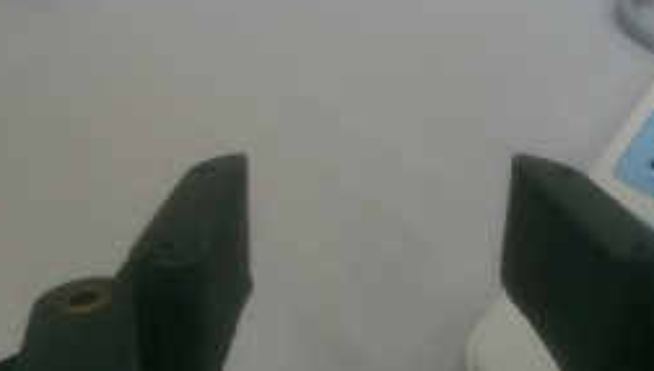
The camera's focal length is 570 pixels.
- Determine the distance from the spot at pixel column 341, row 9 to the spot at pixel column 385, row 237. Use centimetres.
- roughly 12.1 cm
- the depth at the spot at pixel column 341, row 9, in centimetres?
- roughly 25.9 cm
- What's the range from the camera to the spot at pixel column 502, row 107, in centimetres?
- roughly 21.7 cm
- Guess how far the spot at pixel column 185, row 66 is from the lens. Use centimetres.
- roughly 24.7 cm
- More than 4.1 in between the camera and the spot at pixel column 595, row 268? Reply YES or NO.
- NO
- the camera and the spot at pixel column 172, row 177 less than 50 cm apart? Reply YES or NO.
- YES
